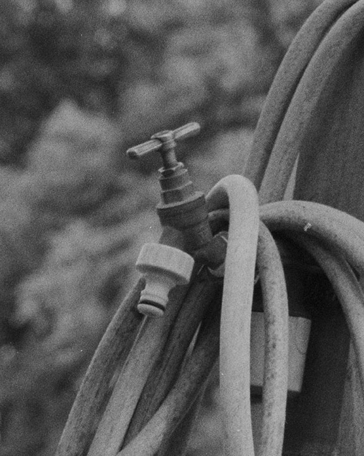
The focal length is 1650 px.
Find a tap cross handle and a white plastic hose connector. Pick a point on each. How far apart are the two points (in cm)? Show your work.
Tap cross handle: pixel (165, 144), depth ≈ 117.6 cm
White plastic hose connector: pixel (161, 275), depth ≈ 115.5 cm
Difference in the image plane ≈ 9.3 cm
Depth difference = 117.6 − 115.5 = 2.1 cm
Total distance = √(difference in the image plane² + depth difference²) = √(9.3² + 2.1²) = 9.5 cm
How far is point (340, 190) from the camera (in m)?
1.287
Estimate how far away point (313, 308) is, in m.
1.270
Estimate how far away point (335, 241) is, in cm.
117.1
